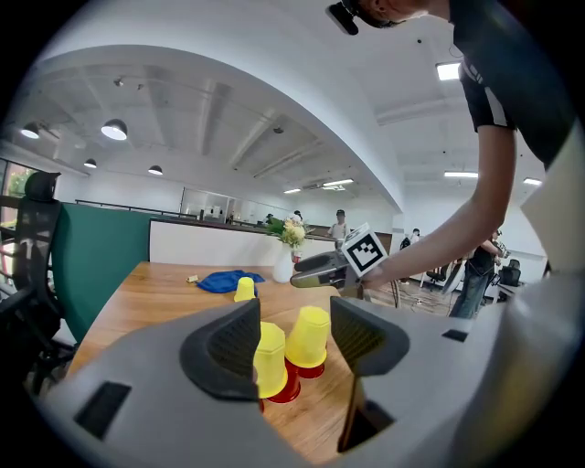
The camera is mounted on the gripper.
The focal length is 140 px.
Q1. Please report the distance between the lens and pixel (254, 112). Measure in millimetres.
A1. 2385 mm

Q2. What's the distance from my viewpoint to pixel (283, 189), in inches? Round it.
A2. 225 in

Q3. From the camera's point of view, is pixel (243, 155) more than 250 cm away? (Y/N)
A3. Y

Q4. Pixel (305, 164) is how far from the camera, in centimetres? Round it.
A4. 422 cm

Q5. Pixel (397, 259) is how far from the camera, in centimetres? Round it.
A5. 24 cm

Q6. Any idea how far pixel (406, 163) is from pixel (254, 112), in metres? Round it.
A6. 3.96 m

